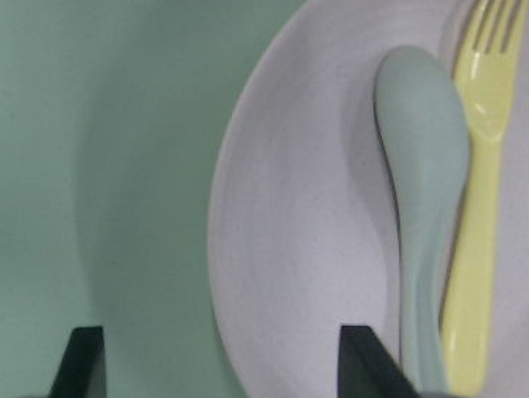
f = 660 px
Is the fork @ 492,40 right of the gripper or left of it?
right
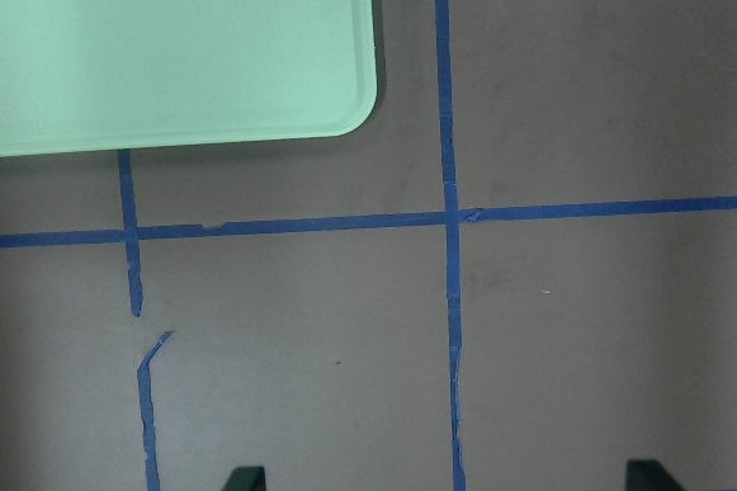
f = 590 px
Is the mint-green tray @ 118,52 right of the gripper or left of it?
left
